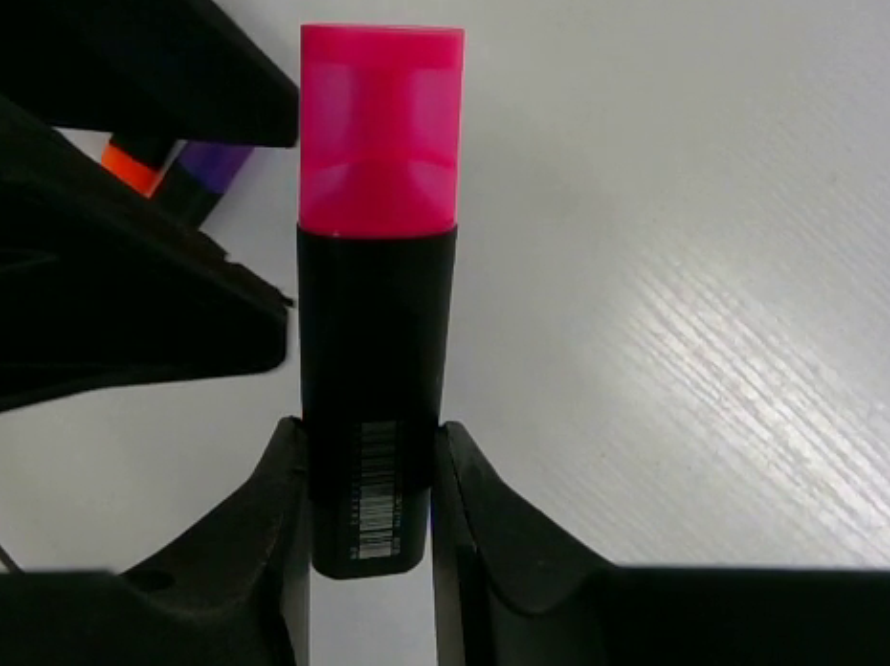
Judging by the image, how wide do you think the pink-capped highlighter seen at (x=378, y=335) is?
Options: 10.0cm | 2.5cm | 6.3cm | 4.0cm
-> 2.5cm
Depth estimate for the pink-capped highlighter seen at (x=378, y=335), please.
Options: 41.0cm | 74.2cm | 12.5cm | 22.7cm
-> 12.5cm
